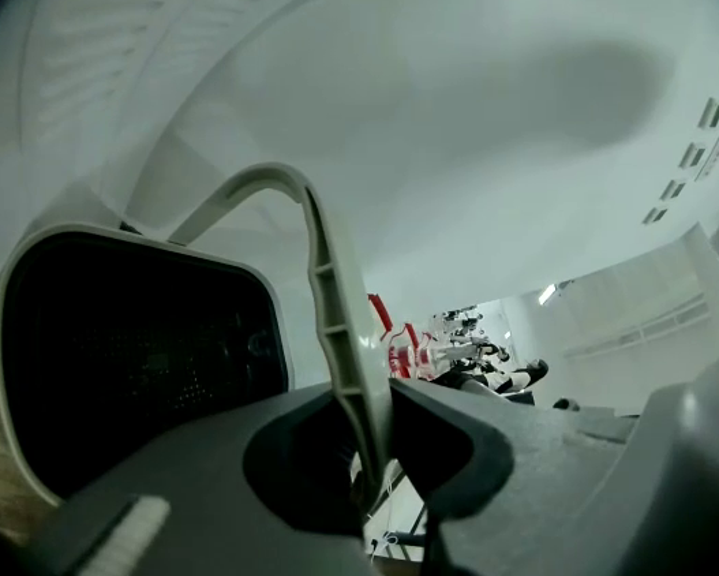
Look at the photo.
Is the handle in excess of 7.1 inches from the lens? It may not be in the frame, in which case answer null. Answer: Nope.
